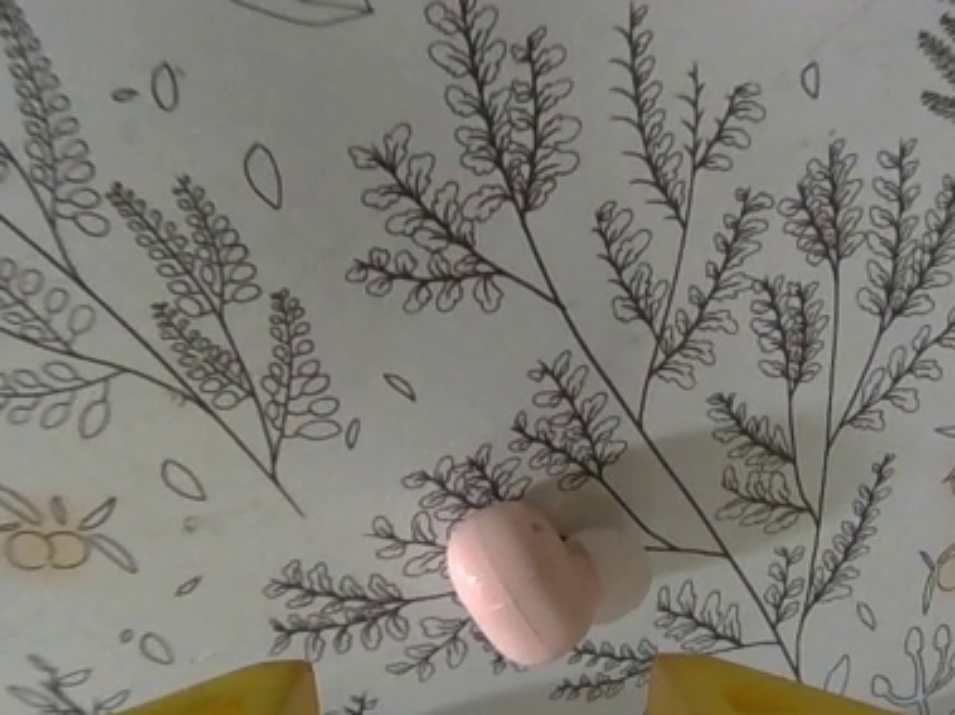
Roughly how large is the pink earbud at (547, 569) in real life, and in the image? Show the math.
Physical size ≈ 1.9 cm
Endpoints: (504, 504), (588, 630)
Apparent size = √((588 − 504)² + (630 − 504)²) = 151 px
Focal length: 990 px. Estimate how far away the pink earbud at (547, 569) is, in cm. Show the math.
Distance from the camera = focal length × physical size ÷ apparent size = 990 × 1.9 ÷ 151 = 12.5 cm
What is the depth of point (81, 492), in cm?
11.1
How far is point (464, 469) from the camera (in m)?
0.123
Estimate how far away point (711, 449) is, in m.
0.132
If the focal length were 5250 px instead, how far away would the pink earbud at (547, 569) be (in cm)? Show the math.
Distance from the camera = focal length × physical size ÷ apparent size = 5250 × 1.9 ÷ 151 = 66.1 cm
